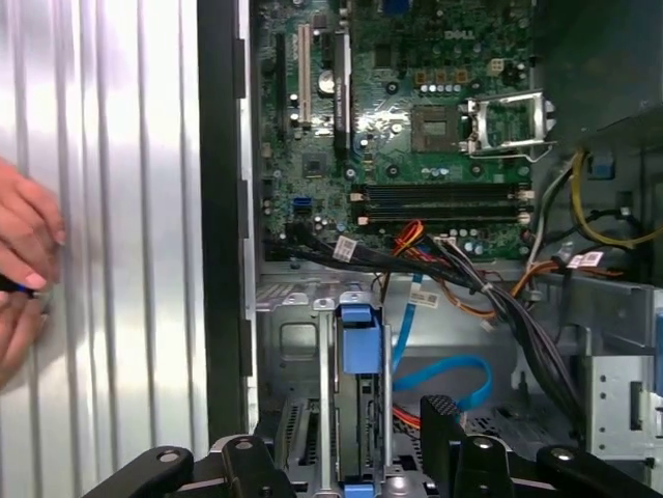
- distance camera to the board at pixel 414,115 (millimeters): 369
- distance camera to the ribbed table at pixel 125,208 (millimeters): 396
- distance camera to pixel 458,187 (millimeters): 366
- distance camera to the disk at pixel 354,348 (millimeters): 238
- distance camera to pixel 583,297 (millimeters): 292
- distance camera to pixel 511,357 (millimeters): 392
